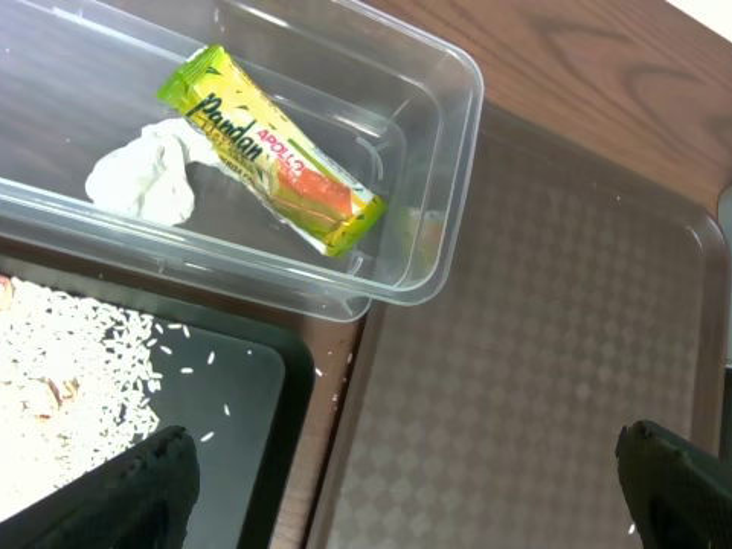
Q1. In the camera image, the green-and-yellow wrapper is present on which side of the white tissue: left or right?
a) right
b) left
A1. a) right

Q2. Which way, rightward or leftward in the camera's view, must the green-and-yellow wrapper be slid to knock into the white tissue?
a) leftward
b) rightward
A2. a) leftward

